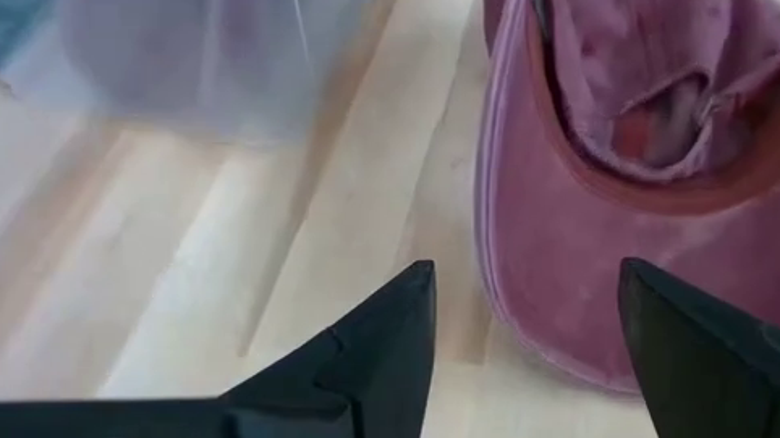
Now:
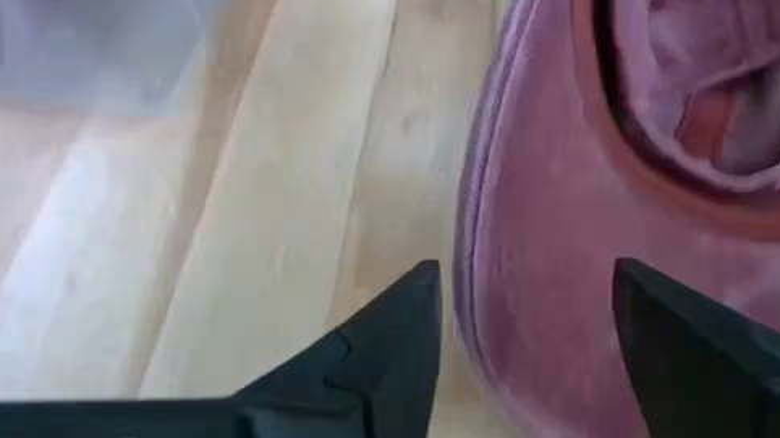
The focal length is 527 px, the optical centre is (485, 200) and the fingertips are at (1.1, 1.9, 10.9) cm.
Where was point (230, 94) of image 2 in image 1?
[329, 139]
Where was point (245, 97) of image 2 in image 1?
[339, 142]
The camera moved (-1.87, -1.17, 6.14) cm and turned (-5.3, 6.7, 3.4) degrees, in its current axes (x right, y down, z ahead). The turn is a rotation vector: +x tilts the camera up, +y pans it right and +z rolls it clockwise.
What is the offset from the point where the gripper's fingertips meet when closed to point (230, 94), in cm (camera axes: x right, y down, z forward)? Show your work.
In image 1: (329, 139)
Lens distortion: small, but the shift is too small to rely on once the turn is undone
Estimated depth ~ 18.3 cm
Right of the camera = (x - centre x) * depth / focal length = (230 - 485) * 18.3 / 527 = -8.9 cm
Down from the camera = (y - centre y) * depth / focal length = (94 - 200) * 18.3 / 527 = -3.7 cm
From the fingertips = (right, down, depth) - fingertips = (-8.9, -3.7, 18.3) - (1.1, 1.9, 10.9) = (-10.0, -5.6, 7.4) cm
Between the fingers? no
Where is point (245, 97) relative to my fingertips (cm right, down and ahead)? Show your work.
In image 1: (339, 142)
Lens distortion: small, but the shift is too small to rely on once the turn is undone
Estimated depth ~ 18.3 cm
Right of the camera = (x - centre x) * depth / focal length = (245 - 485) * 18.3 / 527 = -8.3 cm
Down from the camera = (y - centre y) * depth / focal length = (97 - 200) * 18.3 / 527 = -3.6 cm
From the fingertips = (right, down, depth) - fingertips = (-8.3, -3.6, 18.3) - (1.1, 1.9, 10.9) = (-9.4, -5.5, 7.4) cm
Between the fingers? no
